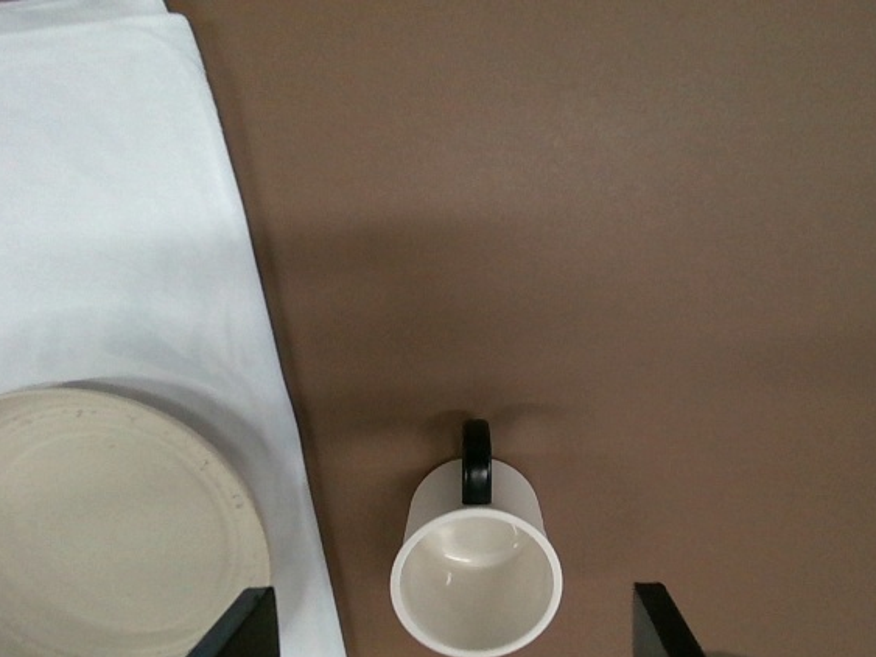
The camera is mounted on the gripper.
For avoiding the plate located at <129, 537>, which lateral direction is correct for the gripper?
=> Right
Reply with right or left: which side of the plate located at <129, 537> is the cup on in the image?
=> Right
